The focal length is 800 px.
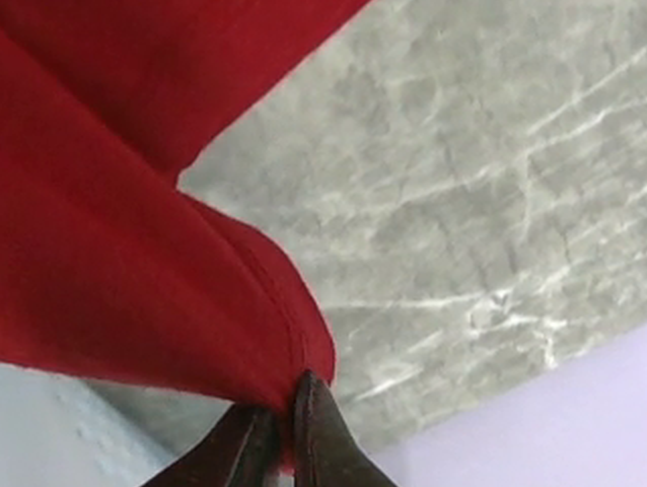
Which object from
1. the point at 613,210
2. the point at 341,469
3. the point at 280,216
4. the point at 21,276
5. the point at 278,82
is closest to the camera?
the point at 341,469

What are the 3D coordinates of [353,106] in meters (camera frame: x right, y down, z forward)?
(0.009, -0.038, 0.228)

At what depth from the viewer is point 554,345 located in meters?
0.38

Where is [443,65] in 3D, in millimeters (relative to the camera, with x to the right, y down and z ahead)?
(34, -50, 230)

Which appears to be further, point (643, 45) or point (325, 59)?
point (643, 45)

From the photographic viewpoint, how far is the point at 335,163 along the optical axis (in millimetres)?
241

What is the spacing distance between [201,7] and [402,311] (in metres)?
0.17

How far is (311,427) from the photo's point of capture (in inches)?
4.40

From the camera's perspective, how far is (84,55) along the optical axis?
0.549 feet

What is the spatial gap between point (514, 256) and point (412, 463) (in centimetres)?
14.9

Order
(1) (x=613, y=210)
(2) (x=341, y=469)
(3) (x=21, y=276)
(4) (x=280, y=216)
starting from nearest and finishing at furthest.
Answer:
(2) (x=341, y=469), (3) (x=21, y=276), (4) (x=280, y=216), (1) (x=613, y=210)

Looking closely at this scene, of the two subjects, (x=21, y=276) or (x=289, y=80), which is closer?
(x=21, y=276)

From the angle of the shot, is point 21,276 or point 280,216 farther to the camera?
point 280,216

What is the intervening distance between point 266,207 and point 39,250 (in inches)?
4.15

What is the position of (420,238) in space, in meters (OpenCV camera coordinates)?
(0.034, -0.001, 0.281)

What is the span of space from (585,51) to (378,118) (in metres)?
0.07

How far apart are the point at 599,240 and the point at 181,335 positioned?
229 mm

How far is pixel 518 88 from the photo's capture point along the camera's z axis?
24.7cm

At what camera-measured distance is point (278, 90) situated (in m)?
0.21

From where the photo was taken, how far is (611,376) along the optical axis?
0.42 metres

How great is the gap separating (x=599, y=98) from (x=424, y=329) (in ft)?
0.37

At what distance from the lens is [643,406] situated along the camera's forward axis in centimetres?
40.9

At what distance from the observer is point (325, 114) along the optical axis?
0.23 metres
